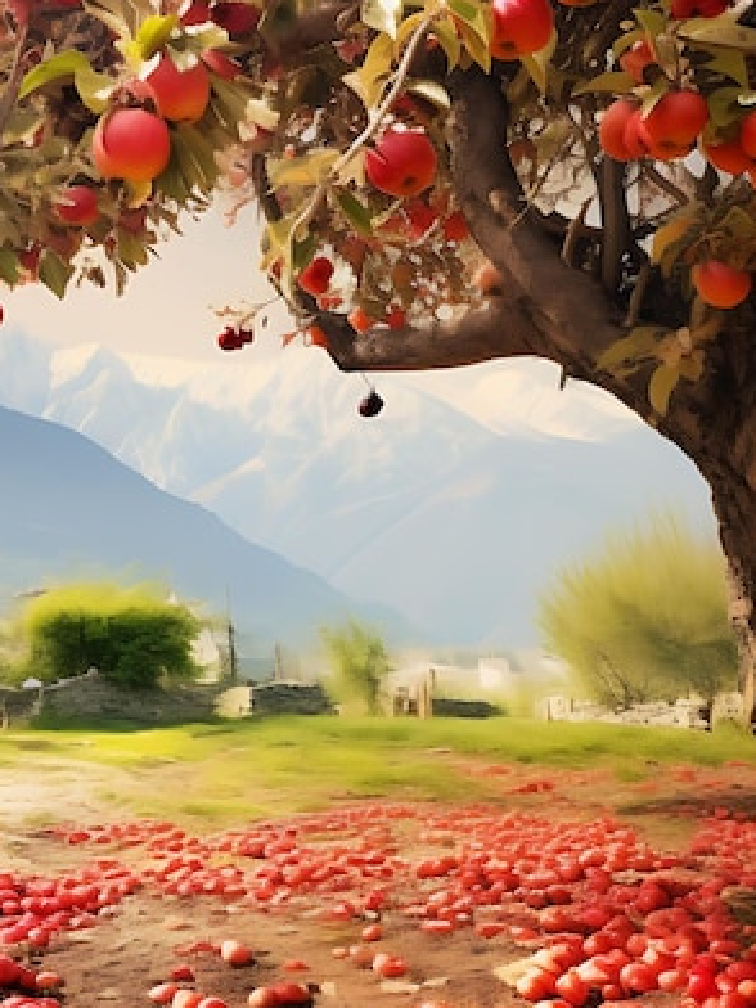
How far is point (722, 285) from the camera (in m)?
2.166
